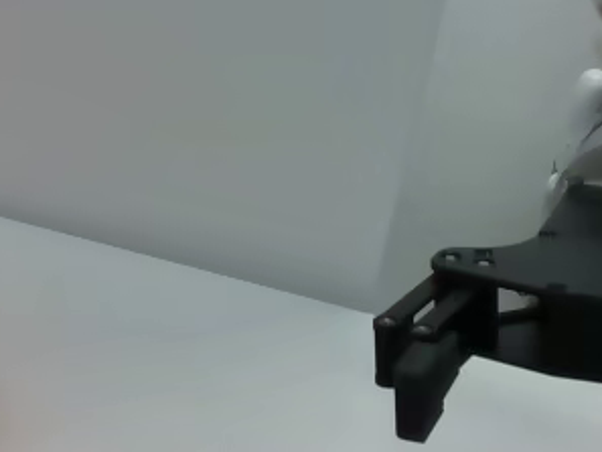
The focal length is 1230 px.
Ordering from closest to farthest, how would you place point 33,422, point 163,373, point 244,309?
point 33,422, point 163,373, point 244,309

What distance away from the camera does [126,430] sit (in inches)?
20.51

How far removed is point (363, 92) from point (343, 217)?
0.080 meters

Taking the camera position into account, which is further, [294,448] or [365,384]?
[365,384]

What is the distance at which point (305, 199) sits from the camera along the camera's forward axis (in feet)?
2.559

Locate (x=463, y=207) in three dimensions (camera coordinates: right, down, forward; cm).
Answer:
(31.2, -3.7, 243.9)

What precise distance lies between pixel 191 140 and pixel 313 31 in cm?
10.3

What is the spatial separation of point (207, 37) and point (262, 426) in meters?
0.290

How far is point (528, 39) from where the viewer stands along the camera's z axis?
7.760 ft

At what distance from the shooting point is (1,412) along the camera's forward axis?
0.508m

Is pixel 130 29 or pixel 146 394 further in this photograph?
pixel 130 29

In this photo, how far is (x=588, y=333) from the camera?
38.1 cm

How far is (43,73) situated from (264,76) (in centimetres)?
14.1

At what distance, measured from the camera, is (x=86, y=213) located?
0.789 m

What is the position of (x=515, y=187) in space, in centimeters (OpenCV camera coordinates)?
(41.0, -7.6, 242.7)

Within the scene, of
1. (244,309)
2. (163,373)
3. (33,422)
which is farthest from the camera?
(244,309)

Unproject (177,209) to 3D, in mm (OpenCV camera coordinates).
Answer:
(-79, -10, 785)

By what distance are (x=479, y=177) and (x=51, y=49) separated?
1.731 metres

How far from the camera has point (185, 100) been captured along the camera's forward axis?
77.0 cm

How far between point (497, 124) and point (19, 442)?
1.996 metres

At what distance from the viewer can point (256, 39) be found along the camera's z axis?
29.91 inches

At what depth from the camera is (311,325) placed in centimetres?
72.3

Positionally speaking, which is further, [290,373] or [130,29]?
[130,29]
